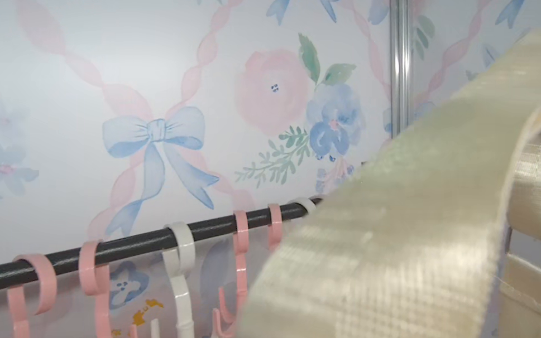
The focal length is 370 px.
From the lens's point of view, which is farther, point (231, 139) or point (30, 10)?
point (231, 139)

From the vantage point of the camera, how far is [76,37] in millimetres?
497

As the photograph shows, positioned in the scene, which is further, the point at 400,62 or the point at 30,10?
the point at 400,62

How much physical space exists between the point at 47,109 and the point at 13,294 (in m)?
0.272

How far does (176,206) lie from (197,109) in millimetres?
142

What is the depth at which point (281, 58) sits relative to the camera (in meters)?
0.663

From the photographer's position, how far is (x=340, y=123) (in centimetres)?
74.5

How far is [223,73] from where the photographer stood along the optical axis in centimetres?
60.7

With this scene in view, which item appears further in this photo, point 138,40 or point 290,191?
point 290,191

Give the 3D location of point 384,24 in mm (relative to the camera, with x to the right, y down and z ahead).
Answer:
(248, -292, 790)

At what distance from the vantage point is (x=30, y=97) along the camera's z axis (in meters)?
0.475

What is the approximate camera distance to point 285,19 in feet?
2.167

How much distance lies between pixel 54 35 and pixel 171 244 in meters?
0.318

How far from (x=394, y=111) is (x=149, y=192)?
21.36 inches

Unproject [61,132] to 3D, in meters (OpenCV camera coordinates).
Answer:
(-0.255, -0.042, 0.495)

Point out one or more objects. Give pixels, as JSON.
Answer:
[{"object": "hooks", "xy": [181, 288]}]

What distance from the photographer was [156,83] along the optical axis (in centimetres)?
55.4

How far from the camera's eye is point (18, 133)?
1.546 feet
